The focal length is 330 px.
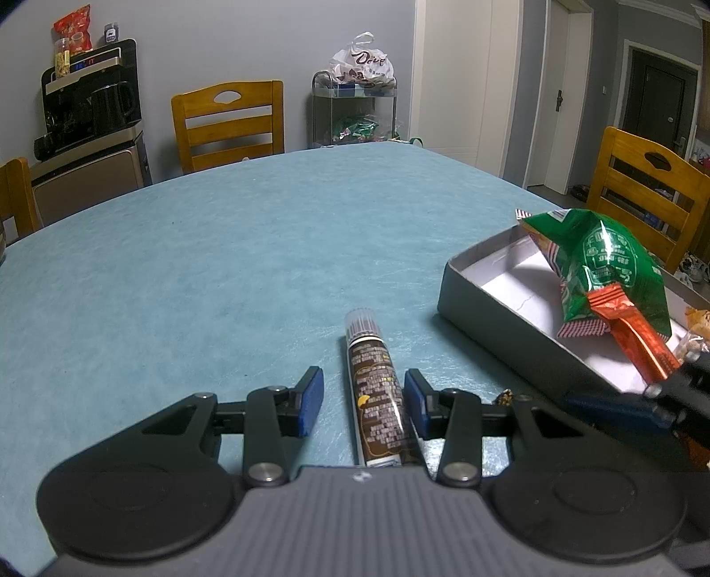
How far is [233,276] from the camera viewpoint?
0.241m

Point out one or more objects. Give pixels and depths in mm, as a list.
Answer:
- brown snack tube (375, 399): 130 mm

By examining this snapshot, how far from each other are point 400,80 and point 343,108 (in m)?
0.387

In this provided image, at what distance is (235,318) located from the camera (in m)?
0.204

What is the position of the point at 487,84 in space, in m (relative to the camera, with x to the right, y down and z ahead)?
(0.857, -1.418, 1.761)

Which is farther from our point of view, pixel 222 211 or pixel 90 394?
pixel 222 211

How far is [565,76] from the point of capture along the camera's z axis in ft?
6.849

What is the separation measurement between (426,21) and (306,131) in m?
0.937

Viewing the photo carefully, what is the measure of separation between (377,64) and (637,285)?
1273 millimetres

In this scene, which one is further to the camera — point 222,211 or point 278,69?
point 278,69

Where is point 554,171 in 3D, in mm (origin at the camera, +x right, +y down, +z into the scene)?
(1914, -1217, 2649)

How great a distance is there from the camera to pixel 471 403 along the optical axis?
0.091m

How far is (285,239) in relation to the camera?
11.31 inches

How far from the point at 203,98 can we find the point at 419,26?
3.642ft

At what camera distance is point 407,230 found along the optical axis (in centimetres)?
30.6

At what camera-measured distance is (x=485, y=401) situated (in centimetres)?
16.0

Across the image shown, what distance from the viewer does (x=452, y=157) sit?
198.0cm

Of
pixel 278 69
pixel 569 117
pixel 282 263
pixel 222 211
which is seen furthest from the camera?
pixel 569 117
